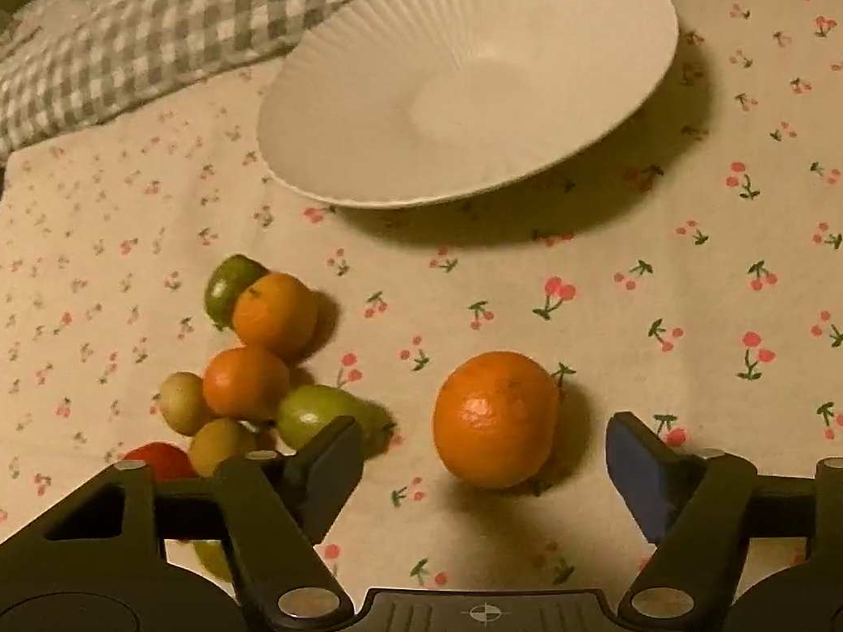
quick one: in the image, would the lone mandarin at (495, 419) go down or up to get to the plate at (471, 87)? Up.
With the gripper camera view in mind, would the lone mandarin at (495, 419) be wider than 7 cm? Nope.
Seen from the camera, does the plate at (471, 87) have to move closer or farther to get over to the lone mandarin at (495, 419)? Closer.
